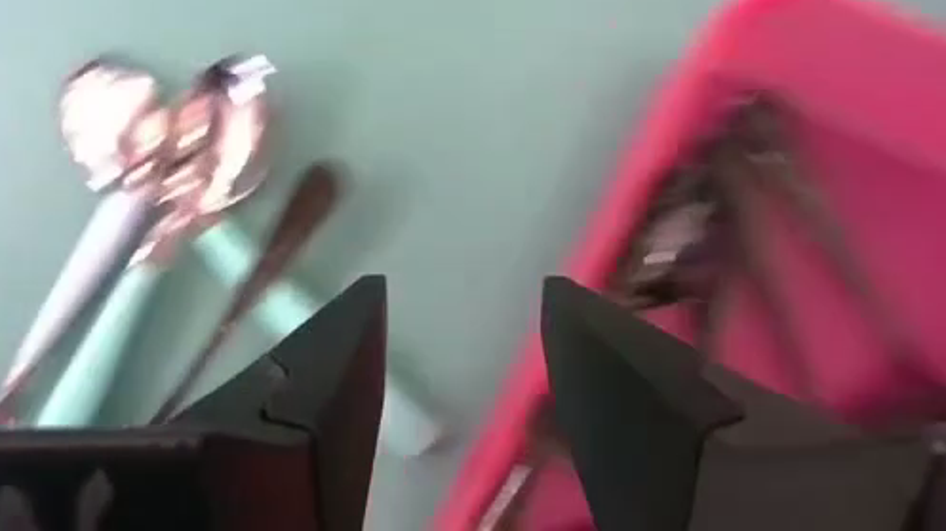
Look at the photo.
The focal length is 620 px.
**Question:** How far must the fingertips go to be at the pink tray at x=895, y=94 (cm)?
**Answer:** 14.8 cm.

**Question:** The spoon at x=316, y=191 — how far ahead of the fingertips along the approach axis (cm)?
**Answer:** 11.1 cm.

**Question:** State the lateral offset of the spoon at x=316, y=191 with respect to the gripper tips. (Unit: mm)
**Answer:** 43 mm to the left.

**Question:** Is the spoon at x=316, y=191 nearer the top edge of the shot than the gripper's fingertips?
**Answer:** Yes.

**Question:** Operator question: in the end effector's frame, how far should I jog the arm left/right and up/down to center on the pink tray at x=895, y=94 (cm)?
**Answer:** 12.6 cm to the right, then 2.3 cm up.

